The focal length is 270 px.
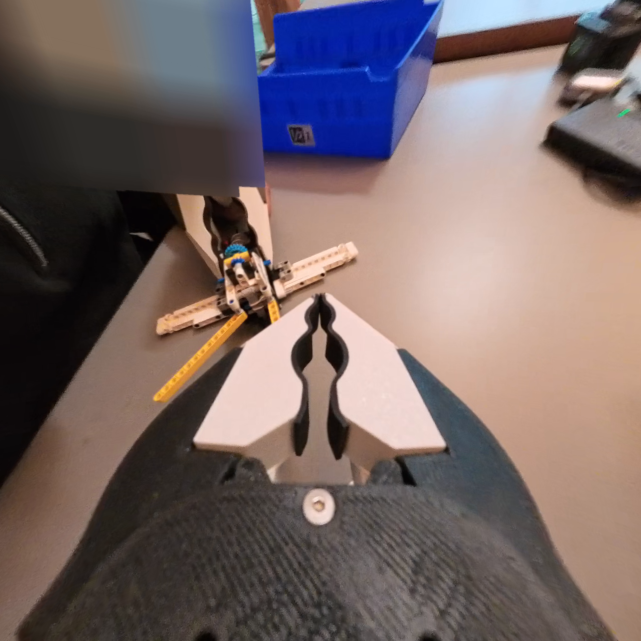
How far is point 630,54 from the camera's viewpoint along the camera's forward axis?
0.333 metres

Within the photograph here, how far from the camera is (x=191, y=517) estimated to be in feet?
0.158

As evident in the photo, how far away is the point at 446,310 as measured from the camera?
9.79 inches

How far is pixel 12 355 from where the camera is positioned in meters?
0.247

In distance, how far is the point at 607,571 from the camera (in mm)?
153

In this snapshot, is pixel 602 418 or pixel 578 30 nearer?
pixel 602 418

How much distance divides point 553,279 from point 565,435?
13.6 centimetres

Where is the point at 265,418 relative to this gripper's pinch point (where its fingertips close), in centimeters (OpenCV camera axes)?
(-1.4, 4.0, -8.2)

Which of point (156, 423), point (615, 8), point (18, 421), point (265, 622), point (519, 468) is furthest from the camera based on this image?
point (615, 8)

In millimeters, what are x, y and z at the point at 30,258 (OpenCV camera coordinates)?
(-268, -57, 248)

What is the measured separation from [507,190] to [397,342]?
22.5 centimetres

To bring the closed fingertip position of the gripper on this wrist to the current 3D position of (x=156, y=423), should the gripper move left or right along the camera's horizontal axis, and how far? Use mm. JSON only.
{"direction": "left", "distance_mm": 42}

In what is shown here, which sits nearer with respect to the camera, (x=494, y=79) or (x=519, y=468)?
(x=519, y=468)

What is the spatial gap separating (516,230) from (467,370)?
0.165 meters

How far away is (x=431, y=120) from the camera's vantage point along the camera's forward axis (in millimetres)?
394

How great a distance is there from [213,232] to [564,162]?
0.399 meters

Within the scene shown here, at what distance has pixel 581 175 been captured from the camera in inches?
11.48

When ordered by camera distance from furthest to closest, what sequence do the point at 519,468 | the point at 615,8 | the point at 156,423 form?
1. the point at 615,8
2. the point at 519,468
3. the point at 156,423

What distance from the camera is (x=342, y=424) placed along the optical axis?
70 millimetres

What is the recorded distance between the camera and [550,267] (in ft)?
0.815

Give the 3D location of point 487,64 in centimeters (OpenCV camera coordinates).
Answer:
(27.0, -41.5, 43.6)

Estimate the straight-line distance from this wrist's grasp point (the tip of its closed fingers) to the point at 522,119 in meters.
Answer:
0.418

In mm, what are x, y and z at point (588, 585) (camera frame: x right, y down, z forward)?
(152, 150, 152)

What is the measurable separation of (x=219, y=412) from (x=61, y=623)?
4.0cm

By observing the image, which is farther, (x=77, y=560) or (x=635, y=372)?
(x=635, y=372)

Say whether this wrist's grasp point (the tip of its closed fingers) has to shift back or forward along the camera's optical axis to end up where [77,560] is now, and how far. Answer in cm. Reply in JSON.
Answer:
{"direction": "back", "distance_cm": 10.6}

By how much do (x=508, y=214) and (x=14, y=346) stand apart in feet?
1.645
